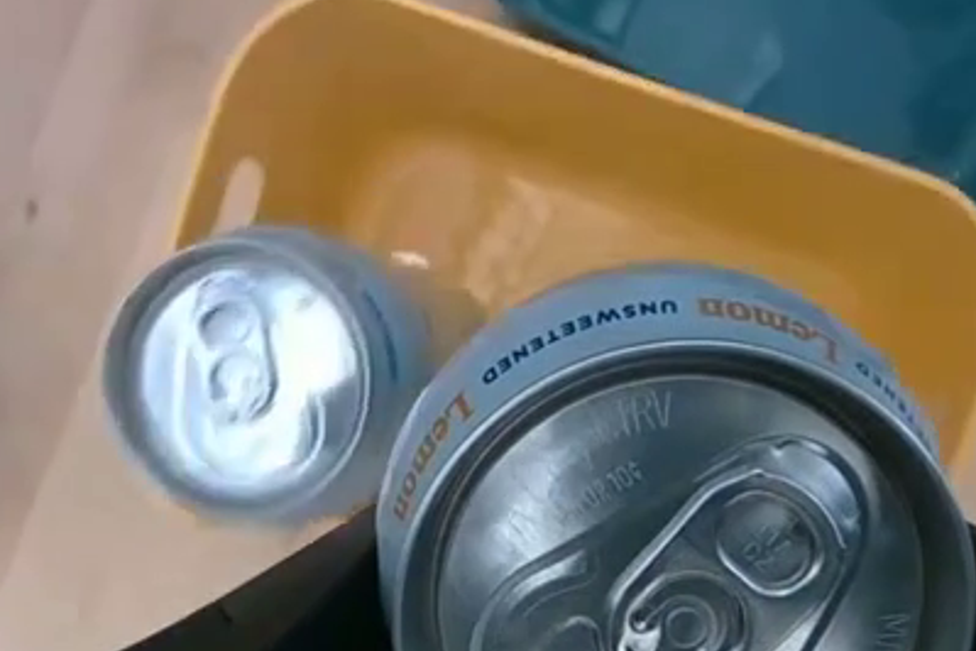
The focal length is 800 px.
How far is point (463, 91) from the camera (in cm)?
23.4
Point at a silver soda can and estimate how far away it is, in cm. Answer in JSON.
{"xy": [676, 546], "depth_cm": 7.5}
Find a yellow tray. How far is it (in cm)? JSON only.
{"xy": [507, 165], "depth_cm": 26.9}
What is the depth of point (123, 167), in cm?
27.8
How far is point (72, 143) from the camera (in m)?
0.278
